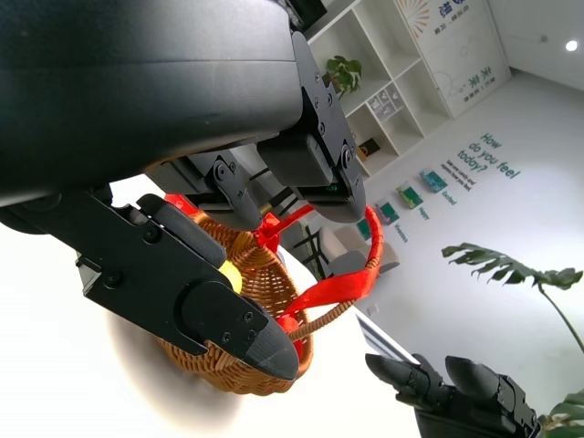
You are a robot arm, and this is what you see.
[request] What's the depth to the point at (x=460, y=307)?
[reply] The point at (x=460, y=307) is at a depth of 2.70 m.
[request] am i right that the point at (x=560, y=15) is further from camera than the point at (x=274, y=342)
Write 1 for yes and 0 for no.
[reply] 1
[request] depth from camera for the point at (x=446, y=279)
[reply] In this image, the depth of the point at (x=446, y=279) is roughly 2.88 m.
